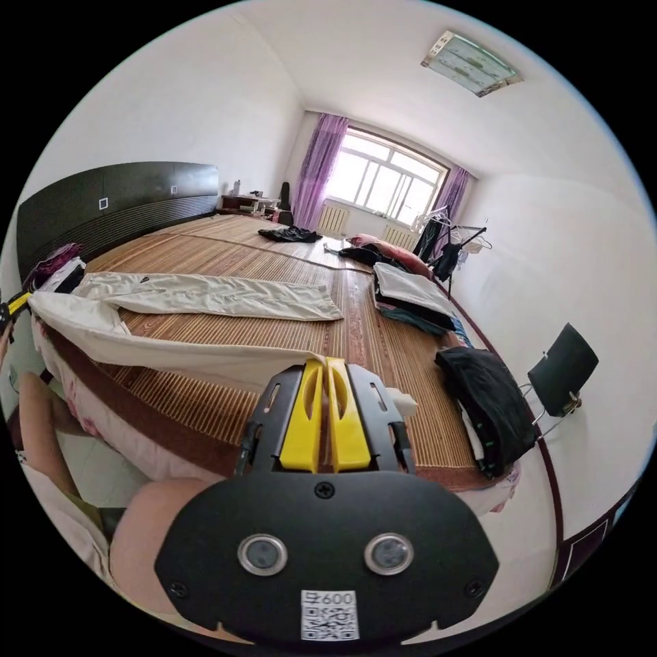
<question>How far away does pixel (329,251) sit from the point where this was shot?</question>
<answer>~4.2 ft</answer>
<question>Less than 5.6 ft from the camera: is that where pixel (395,196) is? Yes or no?</question>
<answer>No</answer>
<question>What's the camera's distance to pixel (306,191)?</question>
<answer>~10.5 ft</answer>
